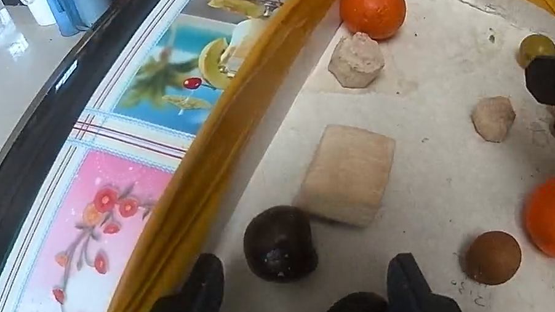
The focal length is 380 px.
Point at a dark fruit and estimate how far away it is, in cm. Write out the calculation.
Pixel: (280, 242)
Opposite edges: (270, 208), (286, 282)
Span in pixels = sqrt((286 - 270)^2 + (282 - 208)^2) = 76 px
Physical span ≈ 2.6 cm
Distance = focal length * physical span / span in pixels = 380 * 2.6 / 76 = 13.0 cm
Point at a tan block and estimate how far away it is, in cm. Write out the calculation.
Pixel: (347, 174)
Opposite edges: (331, 222), (362, 129)
Span in pixels = sqrt((362 - 331)^2 + (222 - 129)^2) = 98 px
Physical span ≈ 3.5 cm
Distance = focal length * physical span / span in pixels = 380 * 3.5 / 98 = 13.6 cm
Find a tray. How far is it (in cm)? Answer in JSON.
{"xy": [211, 134], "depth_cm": 11.7}
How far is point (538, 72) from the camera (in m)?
0.120
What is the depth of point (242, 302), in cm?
13.2
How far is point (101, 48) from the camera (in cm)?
20.1
